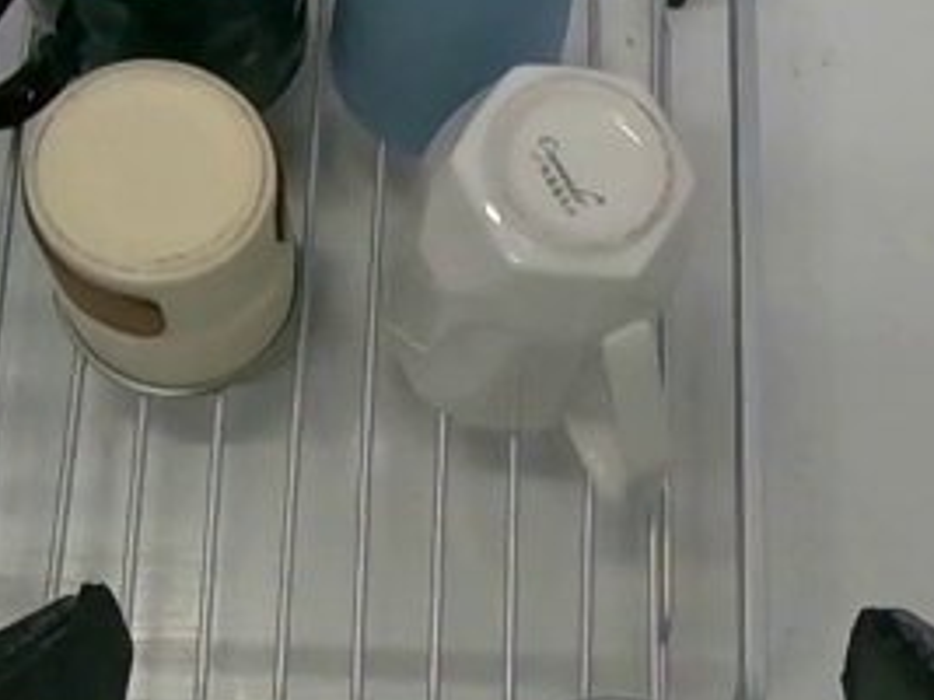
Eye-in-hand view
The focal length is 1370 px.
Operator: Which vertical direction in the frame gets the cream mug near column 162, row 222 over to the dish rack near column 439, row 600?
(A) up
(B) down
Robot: (B) down
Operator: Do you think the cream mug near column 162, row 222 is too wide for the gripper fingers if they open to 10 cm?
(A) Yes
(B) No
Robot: (B) No
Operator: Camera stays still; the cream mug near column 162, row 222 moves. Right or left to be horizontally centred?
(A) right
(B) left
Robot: (A) right
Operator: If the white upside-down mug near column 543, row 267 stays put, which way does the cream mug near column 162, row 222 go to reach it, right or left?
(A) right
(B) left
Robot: (A) right
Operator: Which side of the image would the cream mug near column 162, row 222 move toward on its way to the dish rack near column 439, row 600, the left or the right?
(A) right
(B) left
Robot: (A) right
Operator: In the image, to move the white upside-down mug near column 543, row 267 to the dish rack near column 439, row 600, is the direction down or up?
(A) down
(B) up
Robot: (A) down
